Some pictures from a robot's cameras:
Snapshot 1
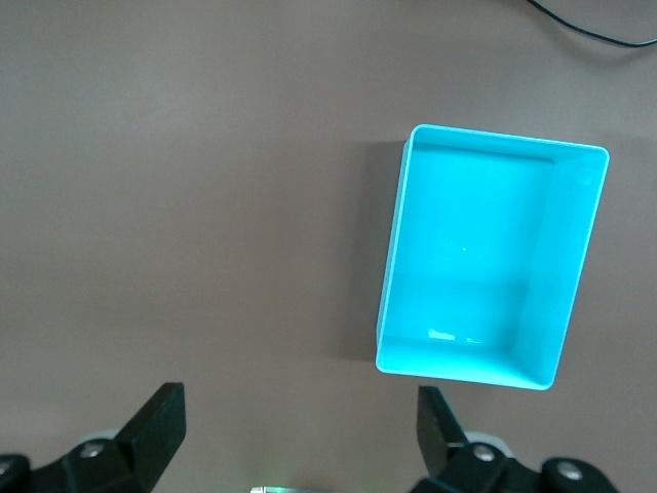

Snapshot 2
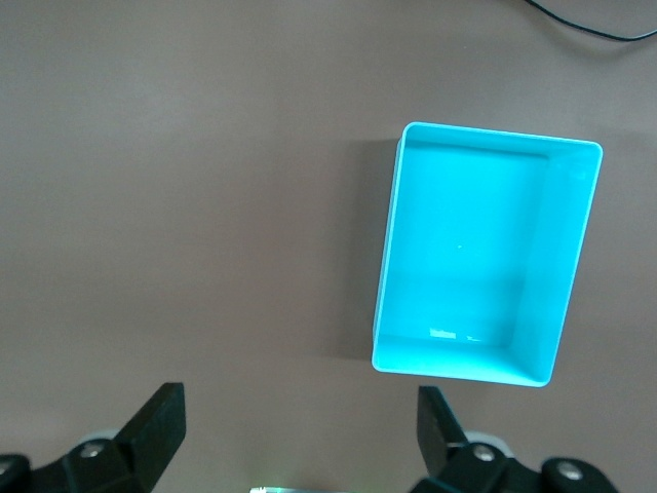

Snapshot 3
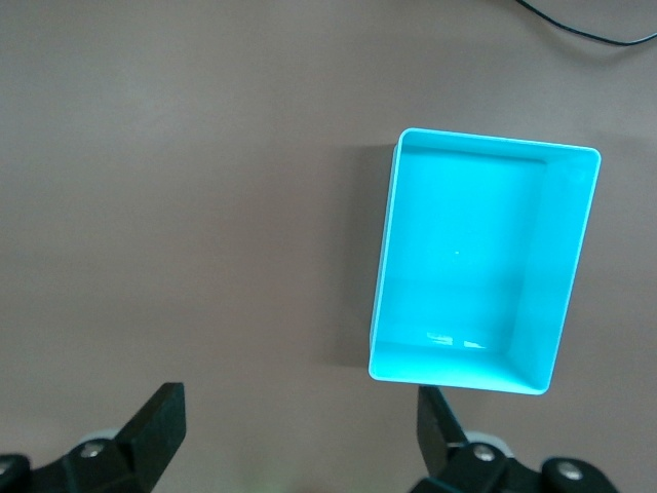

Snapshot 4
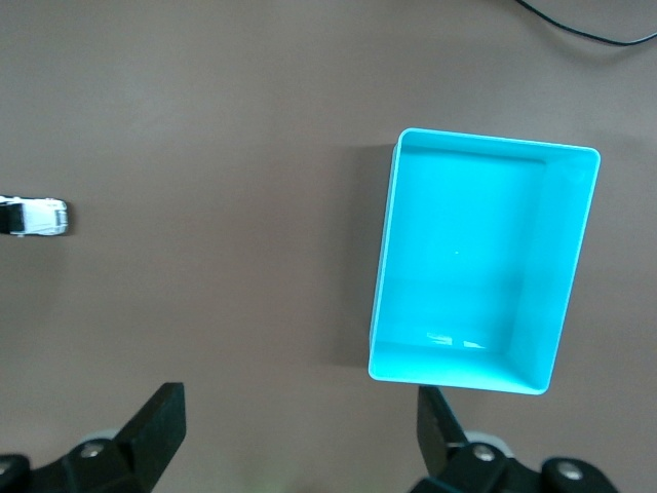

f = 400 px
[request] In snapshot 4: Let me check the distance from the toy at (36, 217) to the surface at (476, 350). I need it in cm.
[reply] 66.6 cm
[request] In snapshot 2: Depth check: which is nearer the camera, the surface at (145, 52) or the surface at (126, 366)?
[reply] the surface at (145, 52)
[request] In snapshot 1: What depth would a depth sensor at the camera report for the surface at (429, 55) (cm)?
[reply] 54.2 cm
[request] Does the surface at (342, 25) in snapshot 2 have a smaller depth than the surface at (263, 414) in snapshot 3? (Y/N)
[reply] Y
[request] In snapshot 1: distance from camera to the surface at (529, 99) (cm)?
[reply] 55.2 cm
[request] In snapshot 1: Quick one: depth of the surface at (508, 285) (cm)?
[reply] 60.6 cm
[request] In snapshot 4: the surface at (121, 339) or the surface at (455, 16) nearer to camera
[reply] the surface at (455, 16)
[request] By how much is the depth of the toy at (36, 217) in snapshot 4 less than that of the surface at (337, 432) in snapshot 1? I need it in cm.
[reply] 11.8 cm
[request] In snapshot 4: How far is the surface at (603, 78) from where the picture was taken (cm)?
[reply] 53.8 cm
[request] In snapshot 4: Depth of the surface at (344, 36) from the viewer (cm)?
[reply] 53.0 cm
